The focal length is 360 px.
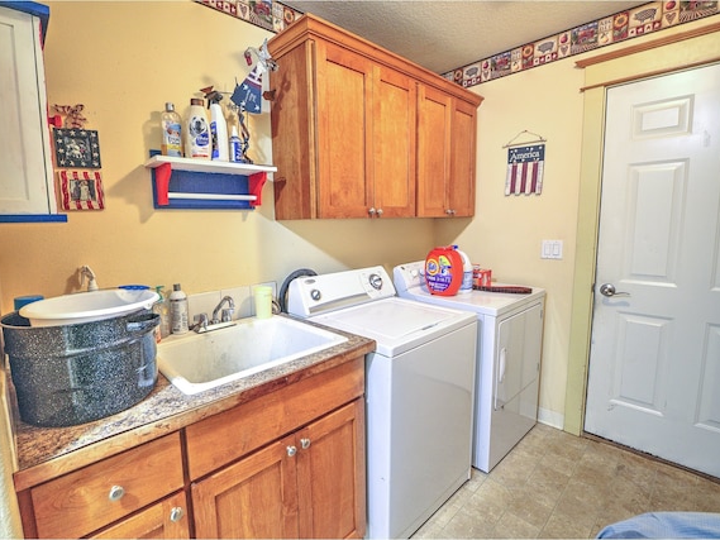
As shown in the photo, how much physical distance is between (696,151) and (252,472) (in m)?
2.46

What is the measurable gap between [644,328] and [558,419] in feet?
2.59

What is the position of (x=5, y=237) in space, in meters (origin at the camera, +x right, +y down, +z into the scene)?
(-1.17, -0.11, 1.13)

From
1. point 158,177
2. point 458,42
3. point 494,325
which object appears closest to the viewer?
point 158,177

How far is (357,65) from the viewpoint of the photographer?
171 cm

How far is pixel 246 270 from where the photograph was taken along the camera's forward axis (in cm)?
177

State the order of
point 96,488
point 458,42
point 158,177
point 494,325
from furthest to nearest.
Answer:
point 458,42 → point 494,325 → point 158,177 → point 96,488

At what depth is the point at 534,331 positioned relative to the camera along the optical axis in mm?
2280

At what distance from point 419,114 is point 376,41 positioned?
1.76ft

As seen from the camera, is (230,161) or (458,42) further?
(458,42)

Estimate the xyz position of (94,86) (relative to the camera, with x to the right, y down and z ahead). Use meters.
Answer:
(-0.97, -0.67, 1.26)

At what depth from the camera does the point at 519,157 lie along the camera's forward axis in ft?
7.97

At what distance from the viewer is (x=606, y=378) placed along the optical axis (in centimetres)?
225

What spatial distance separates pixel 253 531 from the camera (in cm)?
111

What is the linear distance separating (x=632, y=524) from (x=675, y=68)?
2.13 m

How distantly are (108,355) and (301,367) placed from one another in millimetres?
542

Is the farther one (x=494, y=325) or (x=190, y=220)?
(x=494, y=325)

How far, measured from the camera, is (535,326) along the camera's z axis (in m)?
2.29

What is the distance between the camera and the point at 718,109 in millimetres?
1814

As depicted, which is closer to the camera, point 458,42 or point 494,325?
point 494,325

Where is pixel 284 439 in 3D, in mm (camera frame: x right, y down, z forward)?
(-250, 552, 1165)

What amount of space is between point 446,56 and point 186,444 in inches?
102

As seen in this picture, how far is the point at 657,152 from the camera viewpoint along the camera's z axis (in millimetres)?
1973
